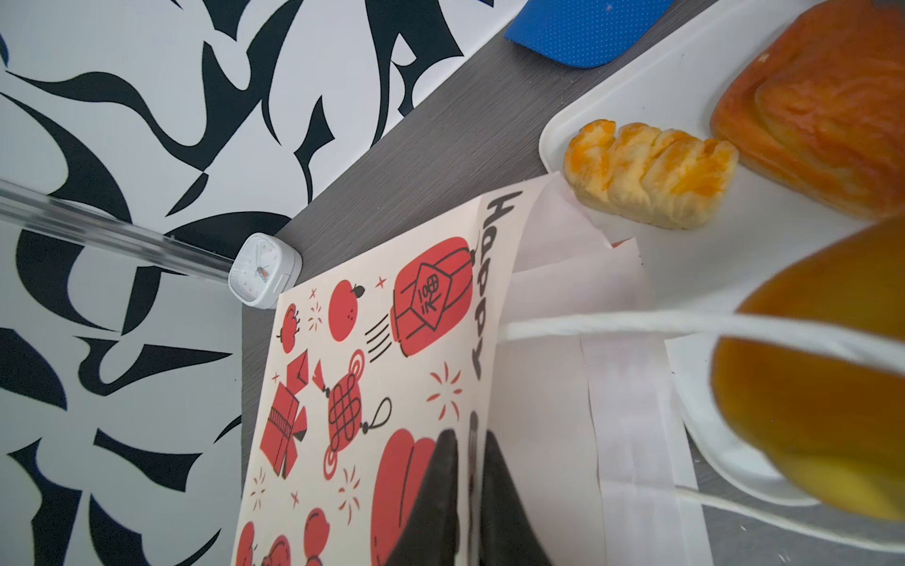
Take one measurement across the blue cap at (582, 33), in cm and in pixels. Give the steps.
True span ~ 14.1 cm
Edge pixels: (505, 33), (643, 33)
Apparent span = 643 - 505 = 138 px
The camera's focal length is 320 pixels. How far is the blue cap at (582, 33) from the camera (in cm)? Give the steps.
Depth = focal length * true span / apparent span = 320 * 14.1 / 138 = 32.7 cm
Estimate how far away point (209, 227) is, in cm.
52.0
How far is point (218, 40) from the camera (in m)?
0.357
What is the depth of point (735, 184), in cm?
22.7
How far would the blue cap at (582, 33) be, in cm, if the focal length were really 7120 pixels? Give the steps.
Depth = focal length * true span / apparent span = 7120 * 14.1 / 138 = 727.5 cm
